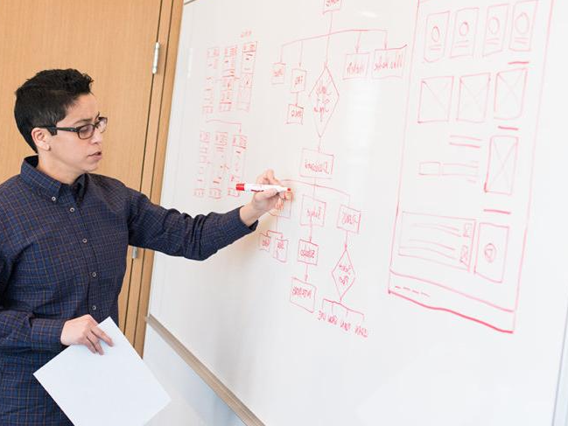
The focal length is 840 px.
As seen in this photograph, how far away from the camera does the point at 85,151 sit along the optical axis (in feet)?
7.04

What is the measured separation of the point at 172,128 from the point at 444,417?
7.40 ft

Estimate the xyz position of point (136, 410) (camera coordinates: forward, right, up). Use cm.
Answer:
(213, -38, -50)

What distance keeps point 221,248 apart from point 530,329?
4.35ft

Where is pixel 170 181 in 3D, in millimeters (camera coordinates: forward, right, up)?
(3343, -453, 125)

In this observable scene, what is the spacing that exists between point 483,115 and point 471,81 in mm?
73

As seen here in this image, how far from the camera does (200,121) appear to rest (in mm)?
2907

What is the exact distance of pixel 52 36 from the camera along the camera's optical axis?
3.35m

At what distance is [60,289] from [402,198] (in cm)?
103

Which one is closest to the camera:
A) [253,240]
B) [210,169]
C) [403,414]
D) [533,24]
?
[533,24]

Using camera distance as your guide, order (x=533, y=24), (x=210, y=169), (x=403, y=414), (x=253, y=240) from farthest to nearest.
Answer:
1. (x=210, y=169)
2. (x=253, y=240)
3. (x=403, y=414)
4. (x=533, y=24)

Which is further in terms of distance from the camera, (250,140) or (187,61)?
(187,61)

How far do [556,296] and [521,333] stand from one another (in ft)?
0.30

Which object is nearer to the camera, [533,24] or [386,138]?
[533,24]

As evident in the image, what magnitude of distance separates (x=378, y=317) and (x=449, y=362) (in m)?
0.25

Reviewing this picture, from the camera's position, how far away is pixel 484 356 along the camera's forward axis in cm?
129

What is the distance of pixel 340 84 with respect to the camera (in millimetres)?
1843

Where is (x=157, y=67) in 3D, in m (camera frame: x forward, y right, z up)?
(3.48, -0.52, 0.60)

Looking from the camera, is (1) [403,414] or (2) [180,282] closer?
(1) [403,414]

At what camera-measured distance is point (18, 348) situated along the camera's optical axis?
208cm

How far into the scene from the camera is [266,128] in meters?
2.26

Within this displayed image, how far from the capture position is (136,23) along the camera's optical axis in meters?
3.45

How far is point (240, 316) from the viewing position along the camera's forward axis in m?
2.33
